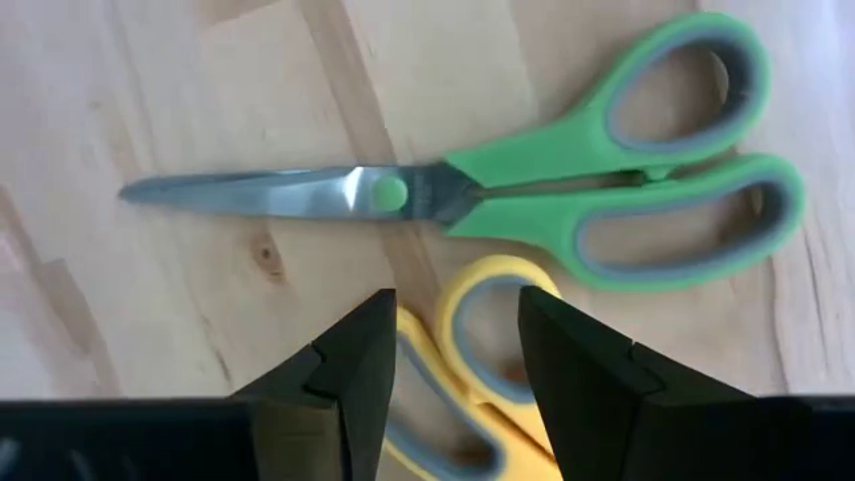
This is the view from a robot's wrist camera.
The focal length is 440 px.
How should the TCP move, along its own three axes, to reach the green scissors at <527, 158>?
Right: 18 mm, up: 33 mm, forward: 26 mm

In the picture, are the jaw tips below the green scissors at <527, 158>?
Yes

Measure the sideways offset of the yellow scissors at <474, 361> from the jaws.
Right: 5 mm

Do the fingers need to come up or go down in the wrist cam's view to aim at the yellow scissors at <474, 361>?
Down

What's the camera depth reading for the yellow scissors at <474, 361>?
About 135 mm

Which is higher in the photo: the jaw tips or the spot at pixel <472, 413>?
The jaw tips

